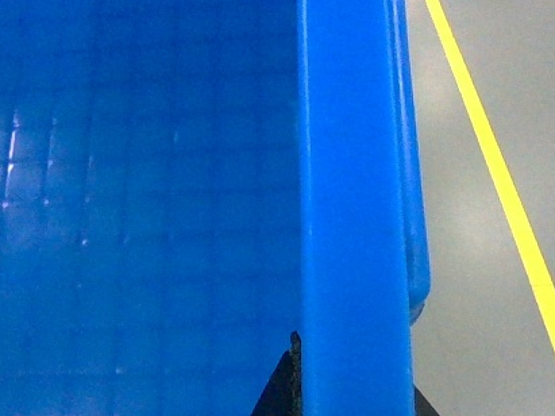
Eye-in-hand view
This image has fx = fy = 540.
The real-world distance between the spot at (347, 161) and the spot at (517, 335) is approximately 130.1 centimeters.
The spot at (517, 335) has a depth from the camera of 122.9 centimeters.
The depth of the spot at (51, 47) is 29.2 centimeters.
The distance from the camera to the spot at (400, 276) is 7.9 centimeters.
